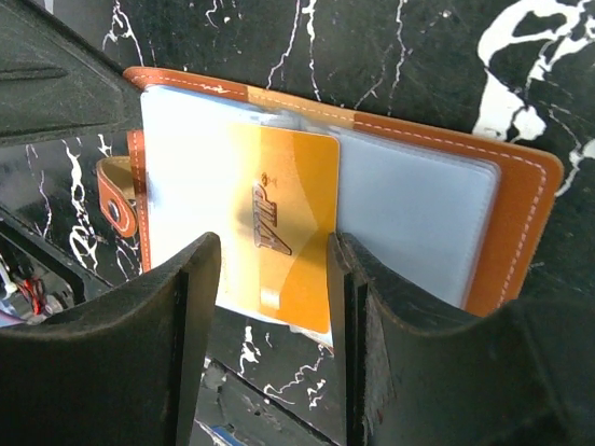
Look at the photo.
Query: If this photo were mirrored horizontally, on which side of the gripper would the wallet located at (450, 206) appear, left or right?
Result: left
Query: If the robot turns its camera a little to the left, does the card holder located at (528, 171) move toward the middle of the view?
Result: no
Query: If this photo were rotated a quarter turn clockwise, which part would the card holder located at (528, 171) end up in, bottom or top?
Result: bottom
